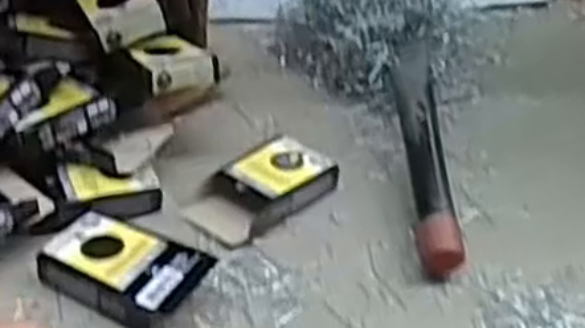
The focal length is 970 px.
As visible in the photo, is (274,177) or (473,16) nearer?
(274,177)

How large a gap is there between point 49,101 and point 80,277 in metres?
0.134

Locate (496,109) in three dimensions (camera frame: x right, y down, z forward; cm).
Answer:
(16.3, -4.4, 78.2)

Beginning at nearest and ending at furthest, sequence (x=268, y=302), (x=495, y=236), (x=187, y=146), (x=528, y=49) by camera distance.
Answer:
(x=268, y=302), (x=495, y=236), (x=187, y=146), (x=528, y=49)

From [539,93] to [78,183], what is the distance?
0.393 metres

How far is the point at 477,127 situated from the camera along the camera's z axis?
752mm

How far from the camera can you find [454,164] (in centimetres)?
70.2

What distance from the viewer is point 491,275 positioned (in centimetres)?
60.9

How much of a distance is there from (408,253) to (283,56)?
0.842 ft

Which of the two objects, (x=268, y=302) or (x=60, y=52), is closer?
(x=268, y=302)

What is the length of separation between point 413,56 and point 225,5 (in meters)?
0.228

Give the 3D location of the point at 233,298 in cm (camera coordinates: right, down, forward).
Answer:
(-3.6, 8.1, 58.2)

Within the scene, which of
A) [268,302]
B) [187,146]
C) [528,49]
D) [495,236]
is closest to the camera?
[268,302]

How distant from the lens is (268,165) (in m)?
0.656

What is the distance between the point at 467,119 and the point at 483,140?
0.030 metres

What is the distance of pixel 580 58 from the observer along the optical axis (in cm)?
85.4

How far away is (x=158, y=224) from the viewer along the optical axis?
635 mm

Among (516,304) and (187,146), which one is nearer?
(516,304)

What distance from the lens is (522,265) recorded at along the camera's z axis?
2.038 ft

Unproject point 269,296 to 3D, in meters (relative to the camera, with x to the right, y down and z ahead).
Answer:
(-0.014, 0.081, 0.587)

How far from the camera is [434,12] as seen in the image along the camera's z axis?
2.489 ft

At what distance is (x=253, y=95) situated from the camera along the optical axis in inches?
30.39

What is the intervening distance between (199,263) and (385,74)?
0.248 meters
